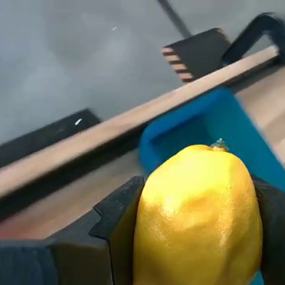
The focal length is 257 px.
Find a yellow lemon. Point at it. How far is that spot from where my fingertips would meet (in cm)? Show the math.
Where the fingertips would meet: at (194, 189), depth ~ 11.0 cm
Yellow lemon: at (200, 214), depth ~ 7.3 cm
Forward = object depth - fingertip depth = 7.3 - 11.0 = -3.7 cm
Right of the fingertips ~ -0.1 cm
Down from the fingertips ~ 0.1 cm
Straight-line distance = sqrt(forward**2 + right**2 + down**2) = sqrt((-3.7)**2 + (-0.1)**2 + 0.1**2) = 3.7 cm
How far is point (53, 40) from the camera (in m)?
1.114
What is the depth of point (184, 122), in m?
0.307
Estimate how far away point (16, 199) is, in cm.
23.8
